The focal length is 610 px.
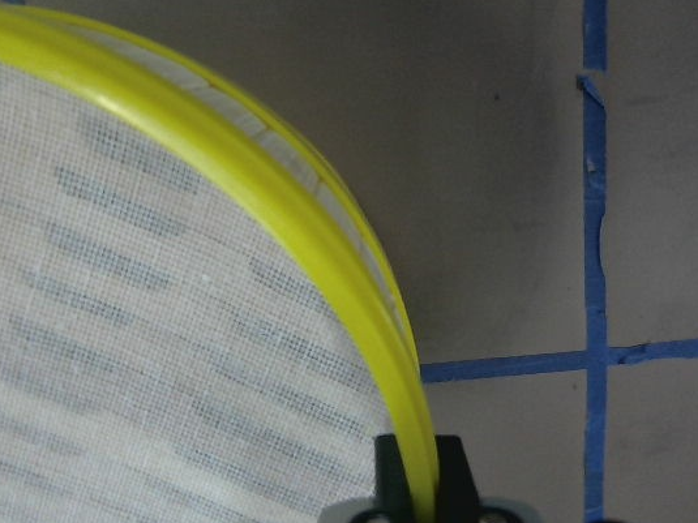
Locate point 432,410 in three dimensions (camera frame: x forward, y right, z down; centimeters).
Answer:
(29.9, 4.1, 7.3)

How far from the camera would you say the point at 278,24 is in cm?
25.7

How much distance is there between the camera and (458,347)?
0.954ft

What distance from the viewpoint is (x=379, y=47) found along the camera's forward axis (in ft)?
0.85

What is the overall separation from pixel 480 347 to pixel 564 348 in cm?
4.0

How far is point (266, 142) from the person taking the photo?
0.373ft

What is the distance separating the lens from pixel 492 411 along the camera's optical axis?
298mm

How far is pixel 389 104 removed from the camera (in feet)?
0.87

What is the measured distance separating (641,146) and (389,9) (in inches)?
4.98

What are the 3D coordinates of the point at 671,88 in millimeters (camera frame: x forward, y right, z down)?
(259, 141, -76)

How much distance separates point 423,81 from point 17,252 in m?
0.18

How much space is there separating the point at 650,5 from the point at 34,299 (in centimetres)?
25.6

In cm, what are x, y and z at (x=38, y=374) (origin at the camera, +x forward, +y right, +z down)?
(15.3, -7.7, 2.8)

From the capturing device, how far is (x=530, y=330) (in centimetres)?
28.8

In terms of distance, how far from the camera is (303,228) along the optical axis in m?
0.11

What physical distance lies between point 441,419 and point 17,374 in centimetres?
20.1

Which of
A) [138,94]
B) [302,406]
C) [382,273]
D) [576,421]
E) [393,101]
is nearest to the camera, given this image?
[138,94]

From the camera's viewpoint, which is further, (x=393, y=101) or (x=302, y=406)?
(x=393, y=101)

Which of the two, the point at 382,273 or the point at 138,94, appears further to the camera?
the point at 382,273

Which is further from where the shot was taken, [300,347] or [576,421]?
[576,421]

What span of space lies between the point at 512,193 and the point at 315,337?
0.521 ft

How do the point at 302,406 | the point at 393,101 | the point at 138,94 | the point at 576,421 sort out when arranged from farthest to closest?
the point at 576,421 → the point at 393,101 → the point at 302,406 → the point at 138,94

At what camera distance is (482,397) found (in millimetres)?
296
